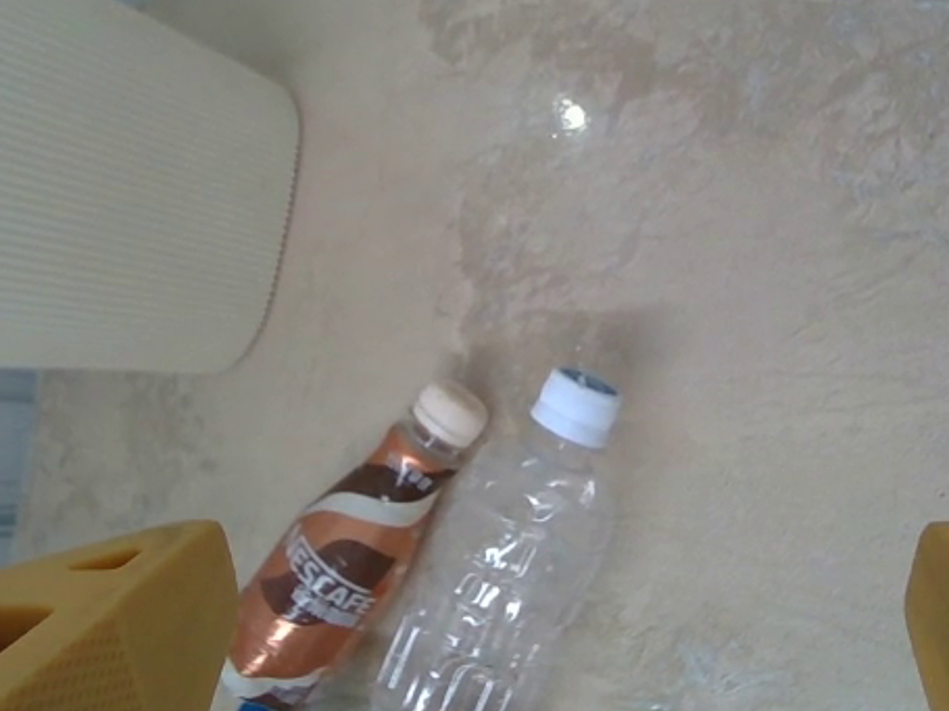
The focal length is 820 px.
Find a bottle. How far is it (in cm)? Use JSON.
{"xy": [326, 580], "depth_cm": 35.6}
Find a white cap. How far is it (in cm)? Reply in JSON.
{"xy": [576, 405], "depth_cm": 30.6}
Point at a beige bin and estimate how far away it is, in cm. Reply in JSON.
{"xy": [99, 165], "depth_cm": 41.4}
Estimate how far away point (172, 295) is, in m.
0.46
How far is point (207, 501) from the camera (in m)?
0.51
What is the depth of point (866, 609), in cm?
27.2
